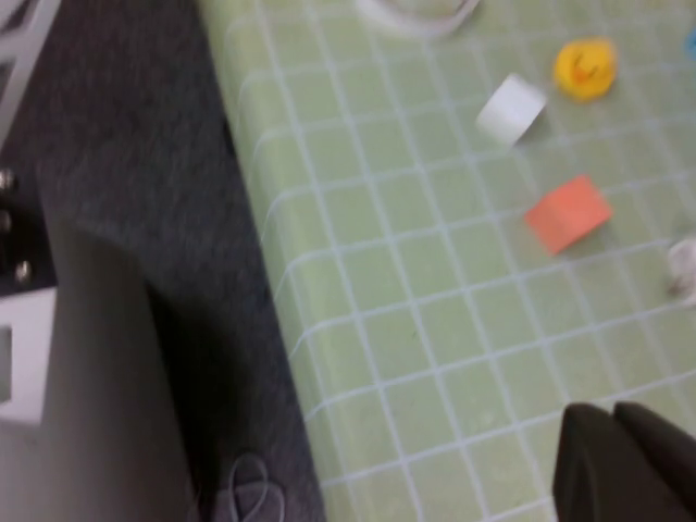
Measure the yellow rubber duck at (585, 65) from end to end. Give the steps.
Real size ≈ 4.6 cm
Opposite edges: (585, 39), (585, 100)
Size in the image = 100 - 39 = 61 px
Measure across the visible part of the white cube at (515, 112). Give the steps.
Real size ≈ 3.4 cm
Opposite edges: (493, 96), (530, 124)
Size in the image = √((530 - 493)² + (124 - 96)²) = 46 px
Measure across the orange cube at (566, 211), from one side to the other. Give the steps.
Real size ≈ 3.7 cm
Opposite edges: (552, 191), (583, 236)
Size in the image = √((583 - 552)² + (236 - 191)²) = 55 px
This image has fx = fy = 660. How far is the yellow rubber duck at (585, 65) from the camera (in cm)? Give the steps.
Depth = focal length · real size / size in the image = 660 · 4.6 / 61 = 49.8 cm
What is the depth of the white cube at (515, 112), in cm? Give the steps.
Depth = focal length · real size / size in the image = 660 · 3.4 / 46 = 48.8 cm
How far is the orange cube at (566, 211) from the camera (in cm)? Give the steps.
Depth = focal length · real size / size in the image = 660 · 3.7 / 55 = 44.4 cm
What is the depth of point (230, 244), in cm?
113.9
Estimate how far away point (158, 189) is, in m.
1.151
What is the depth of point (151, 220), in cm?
113.1
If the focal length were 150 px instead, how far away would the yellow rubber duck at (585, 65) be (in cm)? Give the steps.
Depth = focal length · real size / size in the image = 150 · 4.6 / 61 = 11.3 cm
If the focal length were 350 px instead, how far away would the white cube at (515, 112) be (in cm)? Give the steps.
Depth = focal length · real size / size in the image = 350 · 3.4 / 46 = 25.9 cm
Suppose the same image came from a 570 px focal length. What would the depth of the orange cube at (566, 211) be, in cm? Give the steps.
Depth = focal length · real size / size in the image = 570 · 3.7 / 55 = 38.3 cm
